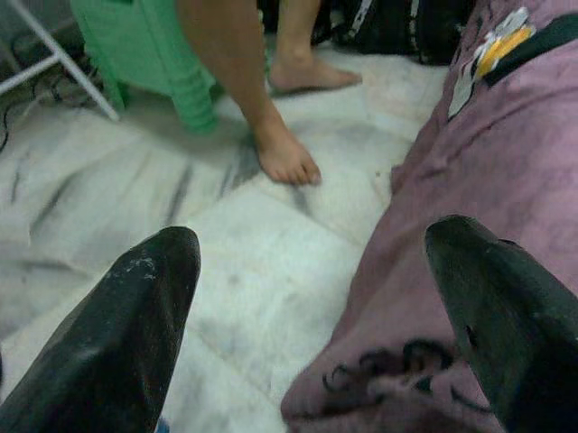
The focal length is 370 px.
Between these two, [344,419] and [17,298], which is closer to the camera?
[344,419]

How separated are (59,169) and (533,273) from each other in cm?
103.3

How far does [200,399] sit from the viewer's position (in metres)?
0.54

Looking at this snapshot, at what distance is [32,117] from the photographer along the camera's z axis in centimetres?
102.5

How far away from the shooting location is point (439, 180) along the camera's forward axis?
0.938 ft

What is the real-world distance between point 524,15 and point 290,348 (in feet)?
1.70

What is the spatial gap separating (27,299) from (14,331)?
0.205ft

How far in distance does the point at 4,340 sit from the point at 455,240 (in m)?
0.79

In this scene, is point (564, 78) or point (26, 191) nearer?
point (564, 78)

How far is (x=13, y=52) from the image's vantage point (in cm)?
102.4

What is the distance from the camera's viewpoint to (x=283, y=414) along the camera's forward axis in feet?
1.61

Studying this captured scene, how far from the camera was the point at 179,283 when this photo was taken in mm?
82

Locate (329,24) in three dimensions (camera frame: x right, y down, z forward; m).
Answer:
(0.110, -0.563, 1.065)

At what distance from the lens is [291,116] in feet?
3.04

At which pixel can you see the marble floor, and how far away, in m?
(135, 226), 0.765 m

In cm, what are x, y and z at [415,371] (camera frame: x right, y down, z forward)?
(6.7, 8.3, 19.7)

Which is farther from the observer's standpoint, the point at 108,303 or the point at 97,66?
the point at 97,66

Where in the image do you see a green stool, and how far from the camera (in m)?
(145, 45), 0.764 m

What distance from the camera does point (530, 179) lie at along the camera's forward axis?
186 mm
